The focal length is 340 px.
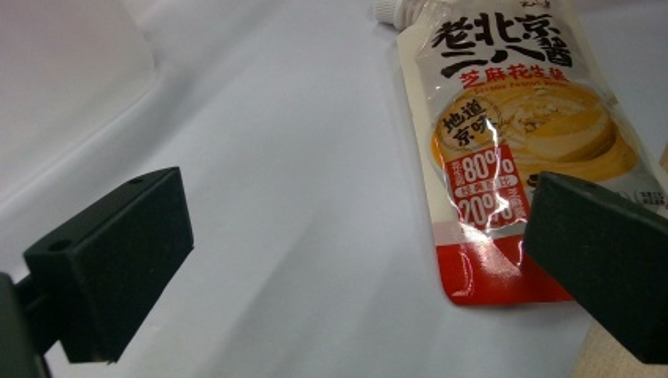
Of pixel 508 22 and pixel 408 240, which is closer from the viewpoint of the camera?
pixel 408 240

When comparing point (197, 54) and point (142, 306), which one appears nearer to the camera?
point (142, 306)

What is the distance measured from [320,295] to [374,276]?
2.1 centimetres

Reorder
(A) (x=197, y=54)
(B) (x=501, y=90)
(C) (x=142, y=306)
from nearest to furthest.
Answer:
(C) (x=142, y=306), (B) (x=501, y=90), (A) (x=197, y=54)

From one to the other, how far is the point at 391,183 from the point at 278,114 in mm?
66

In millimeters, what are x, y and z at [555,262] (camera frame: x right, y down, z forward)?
(52, 17, 79)

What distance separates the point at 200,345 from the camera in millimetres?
119

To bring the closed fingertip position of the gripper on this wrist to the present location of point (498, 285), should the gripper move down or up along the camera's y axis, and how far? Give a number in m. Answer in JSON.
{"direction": "down", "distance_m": 0.026}

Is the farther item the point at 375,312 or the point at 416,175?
the point at 416,175

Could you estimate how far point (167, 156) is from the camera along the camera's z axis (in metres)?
0.161

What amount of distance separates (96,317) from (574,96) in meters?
0.167

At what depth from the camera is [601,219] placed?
67 mm

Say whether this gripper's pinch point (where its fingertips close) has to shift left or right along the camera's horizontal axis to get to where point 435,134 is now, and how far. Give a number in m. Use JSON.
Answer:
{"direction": "right", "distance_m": 0.032}

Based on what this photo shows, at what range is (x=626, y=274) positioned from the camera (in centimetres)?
6.3

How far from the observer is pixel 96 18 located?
144 millimetres

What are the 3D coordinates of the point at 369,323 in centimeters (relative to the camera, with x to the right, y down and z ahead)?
(1.3, 4.7, 11.7)

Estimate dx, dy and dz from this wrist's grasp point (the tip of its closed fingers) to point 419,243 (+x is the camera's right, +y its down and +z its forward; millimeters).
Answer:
(22, 14, 17)

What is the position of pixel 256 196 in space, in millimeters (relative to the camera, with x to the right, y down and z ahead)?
(-33, 3, 146)

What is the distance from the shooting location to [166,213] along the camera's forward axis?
7.9 centimetres

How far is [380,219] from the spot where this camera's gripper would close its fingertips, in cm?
2.5

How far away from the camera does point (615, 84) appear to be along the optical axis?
155 mm

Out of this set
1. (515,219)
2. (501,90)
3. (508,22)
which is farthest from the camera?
(508,22)

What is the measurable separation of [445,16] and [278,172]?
0.362ft

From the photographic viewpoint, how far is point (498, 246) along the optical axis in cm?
11.5

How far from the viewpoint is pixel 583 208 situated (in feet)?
0.232

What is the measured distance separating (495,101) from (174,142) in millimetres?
145

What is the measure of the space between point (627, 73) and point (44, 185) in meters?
0.278
